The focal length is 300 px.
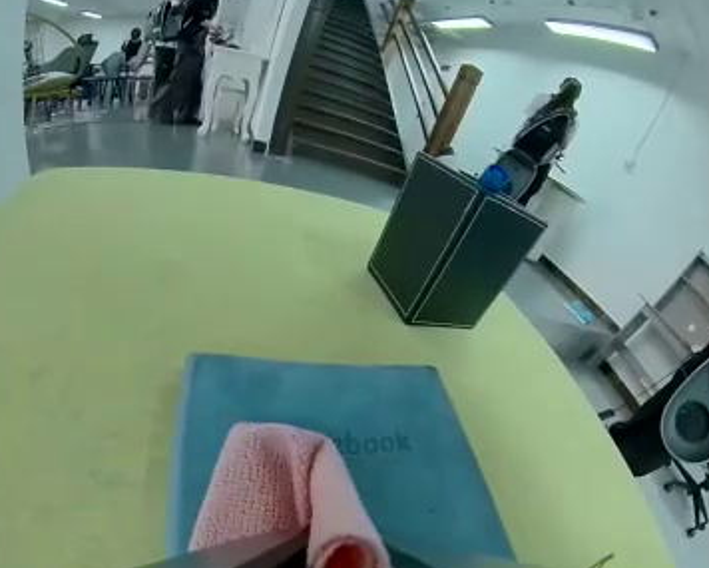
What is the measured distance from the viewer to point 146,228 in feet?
0.785

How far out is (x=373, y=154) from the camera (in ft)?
9.922

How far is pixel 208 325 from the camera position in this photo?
0.170m

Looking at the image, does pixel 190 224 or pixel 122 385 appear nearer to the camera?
pixel 122 385

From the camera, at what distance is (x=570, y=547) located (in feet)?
0.380

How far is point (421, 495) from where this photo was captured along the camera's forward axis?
0.112 metres

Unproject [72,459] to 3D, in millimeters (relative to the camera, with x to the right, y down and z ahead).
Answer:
(-117, 63, 78)

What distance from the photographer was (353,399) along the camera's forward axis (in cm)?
14.7

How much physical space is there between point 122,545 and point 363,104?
12.363 feet

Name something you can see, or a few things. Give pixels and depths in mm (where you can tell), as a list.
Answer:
- pink cloth (313, 549)
- blue notebook (347, 451)
- black box (453, 252): 218 mm

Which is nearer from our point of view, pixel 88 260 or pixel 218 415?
pixel 218 415

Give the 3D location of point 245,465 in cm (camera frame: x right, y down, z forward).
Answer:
(-4.1, 6.6, 9.4)

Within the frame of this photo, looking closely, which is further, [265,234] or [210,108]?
[210,108]

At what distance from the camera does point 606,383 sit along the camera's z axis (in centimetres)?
203.2

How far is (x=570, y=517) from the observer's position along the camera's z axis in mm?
135

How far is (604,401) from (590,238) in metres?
1.515

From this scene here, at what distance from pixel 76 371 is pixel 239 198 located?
0.276 meters

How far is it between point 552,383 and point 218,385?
0.974 feet
